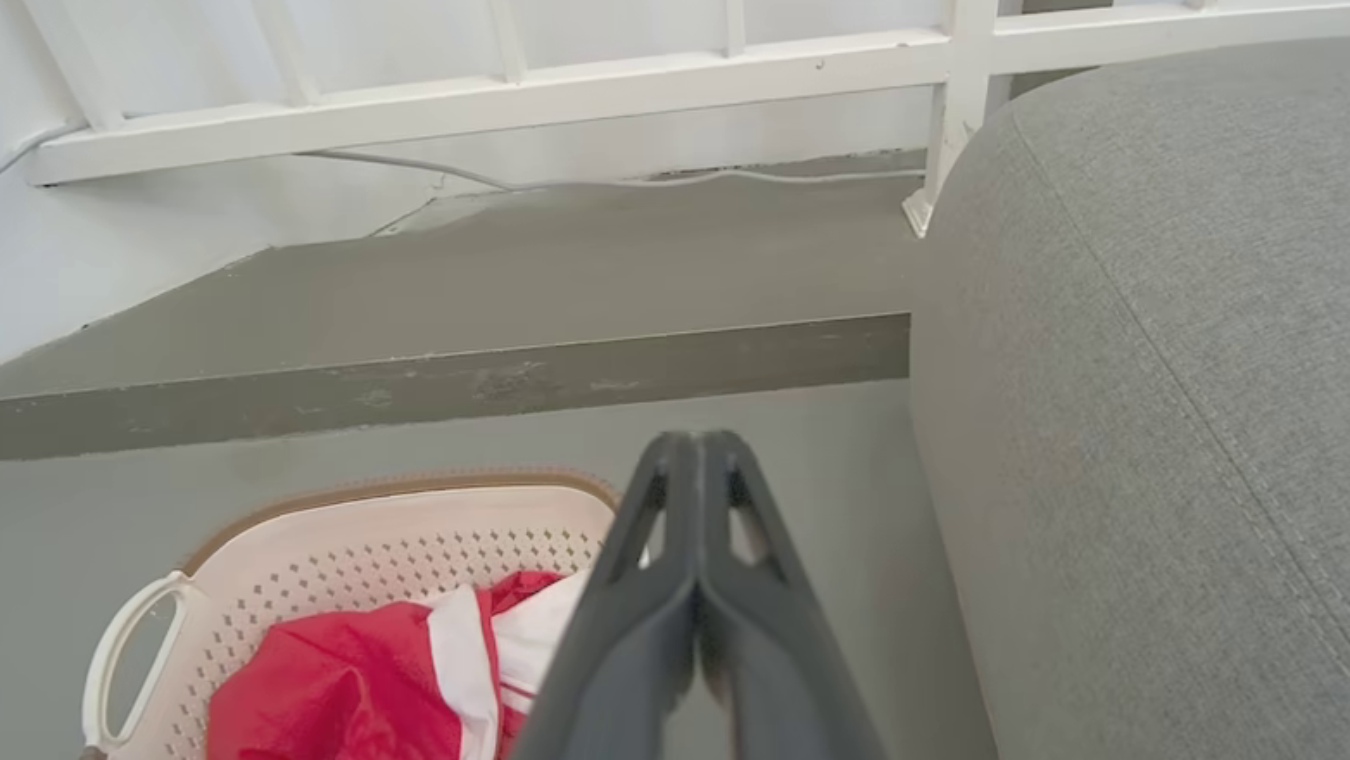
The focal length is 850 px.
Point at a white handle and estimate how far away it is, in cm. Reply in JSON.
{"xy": [171, 588], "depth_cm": 49.0}
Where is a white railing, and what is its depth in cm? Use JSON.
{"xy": [977, 49], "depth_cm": 74.1}
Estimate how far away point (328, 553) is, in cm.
56.0
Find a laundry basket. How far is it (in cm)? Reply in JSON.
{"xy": [370, 544], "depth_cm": 56.2}
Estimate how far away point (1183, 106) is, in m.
0.40
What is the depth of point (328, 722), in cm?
48.1
